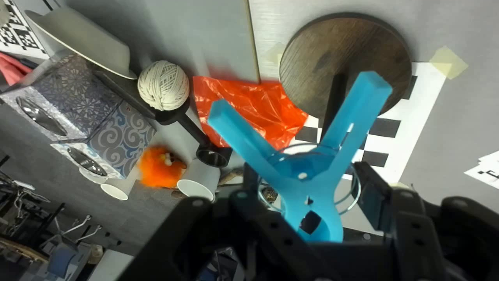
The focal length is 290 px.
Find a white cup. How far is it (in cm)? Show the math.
Location: (199, 179)
Edges: (184, 173), (216, 188)
Span in pixels = √((216 - 184)² + (188 - 173)²) = 35 px
Actual span ≈ 8.0 cm
Depth = focal length × actual span / span in pixels = 290 × 8.0 / 35 = 66.3 cm
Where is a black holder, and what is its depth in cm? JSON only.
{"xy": [212, 154], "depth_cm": 59.6}
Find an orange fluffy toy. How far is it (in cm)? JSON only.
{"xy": [160, 167], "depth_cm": 67.4}
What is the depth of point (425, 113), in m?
0.40
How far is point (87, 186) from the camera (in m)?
3.81
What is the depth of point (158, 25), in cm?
41.7
